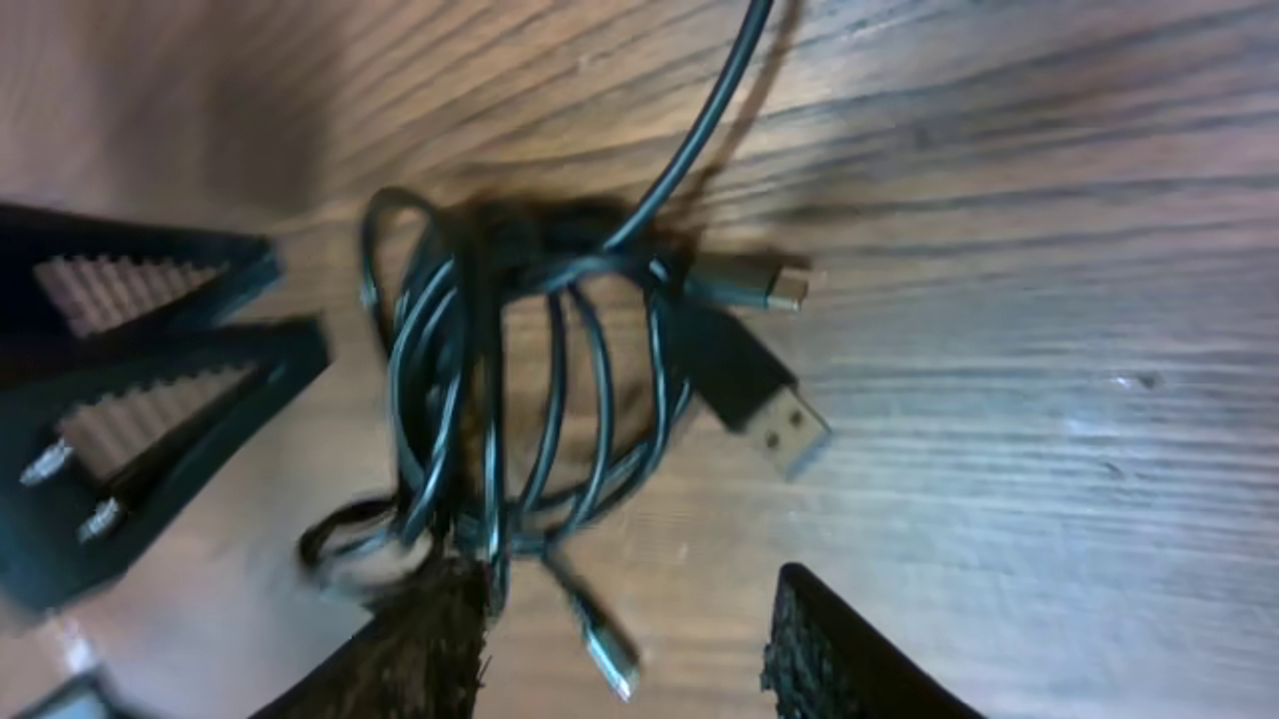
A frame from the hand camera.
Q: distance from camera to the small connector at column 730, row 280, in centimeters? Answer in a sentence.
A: Relative to the camera, the small connector at column 730, row 280 sits at a depth of 15.6 cm.
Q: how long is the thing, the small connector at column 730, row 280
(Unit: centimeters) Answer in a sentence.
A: Judging from the image, the small connector at column 730, row 280 is about 2.9 cm long.
